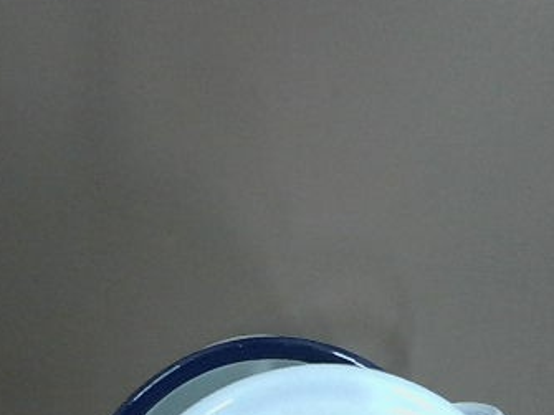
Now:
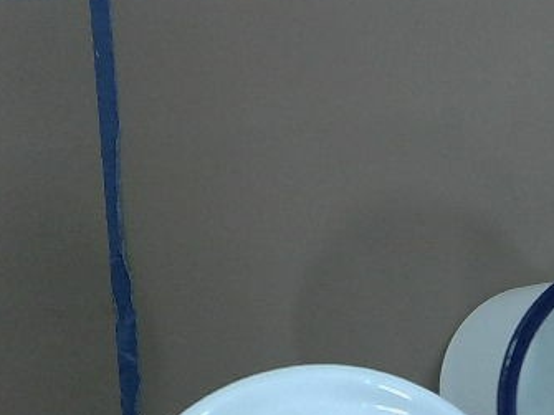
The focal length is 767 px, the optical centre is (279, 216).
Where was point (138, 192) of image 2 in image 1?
out of view
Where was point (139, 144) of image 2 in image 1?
out of view
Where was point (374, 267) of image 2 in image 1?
[106, 275]
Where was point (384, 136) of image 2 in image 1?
[158, 128]
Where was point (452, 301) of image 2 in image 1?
[185, 335]
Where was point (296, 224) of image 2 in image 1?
[29, 206]
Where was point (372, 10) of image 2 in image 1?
out of view
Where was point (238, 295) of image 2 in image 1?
out of view
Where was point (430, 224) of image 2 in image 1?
[185, 241]
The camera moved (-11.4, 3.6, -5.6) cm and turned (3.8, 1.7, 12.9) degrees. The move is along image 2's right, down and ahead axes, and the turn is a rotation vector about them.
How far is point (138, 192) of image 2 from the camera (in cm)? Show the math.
Same point in image 1: out of view, so can't triangulate
Estimated depth ≈ 35.7 cm
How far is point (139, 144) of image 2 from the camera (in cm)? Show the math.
Same point in image 1: out of view, so can't triangulate
Estimated depth ≈ 36.0 cm
